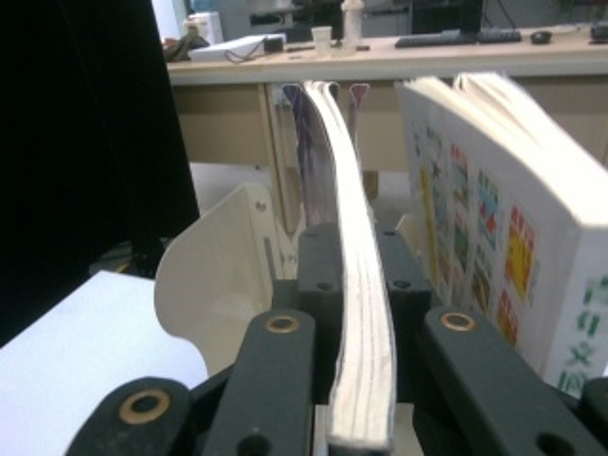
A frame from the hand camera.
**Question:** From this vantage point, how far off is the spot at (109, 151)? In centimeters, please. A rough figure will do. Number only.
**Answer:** 140

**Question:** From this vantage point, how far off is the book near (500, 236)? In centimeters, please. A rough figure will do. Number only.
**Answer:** 16

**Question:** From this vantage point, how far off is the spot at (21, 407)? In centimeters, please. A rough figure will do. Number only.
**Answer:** 39

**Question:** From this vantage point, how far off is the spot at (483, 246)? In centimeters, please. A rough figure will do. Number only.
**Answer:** 18

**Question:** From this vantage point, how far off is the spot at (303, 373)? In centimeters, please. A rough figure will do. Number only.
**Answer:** 6

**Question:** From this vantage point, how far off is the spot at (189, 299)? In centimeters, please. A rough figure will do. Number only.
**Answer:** 31

